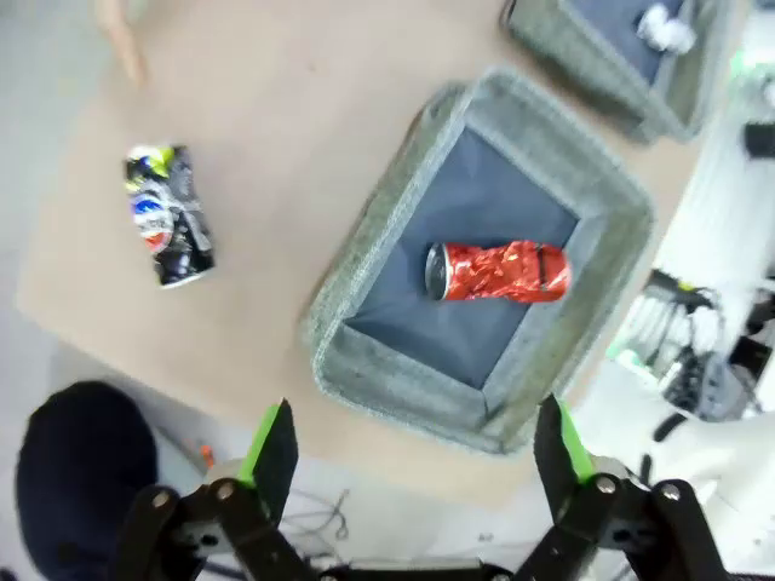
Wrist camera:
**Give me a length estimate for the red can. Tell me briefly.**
It's 0.132m long.

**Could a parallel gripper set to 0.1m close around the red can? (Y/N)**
Y.

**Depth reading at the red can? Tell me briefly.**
Somewhere near 0.366m.

